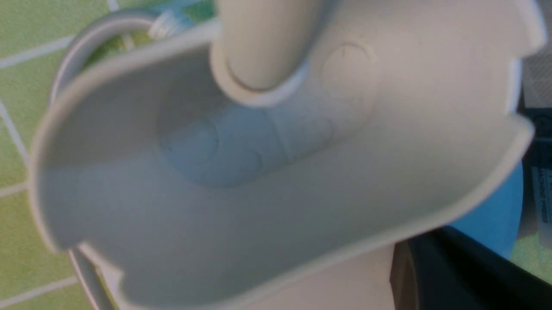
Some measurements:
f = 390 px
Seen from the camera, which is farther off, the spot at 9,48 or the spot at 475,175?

The spot at 9,48

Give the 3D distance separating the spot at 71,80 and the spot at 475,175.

12.4 cm

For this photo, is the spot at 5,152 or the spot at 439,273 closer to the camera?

The spot at 439,273

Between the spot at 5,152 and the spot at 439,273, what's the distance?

14.4 cm

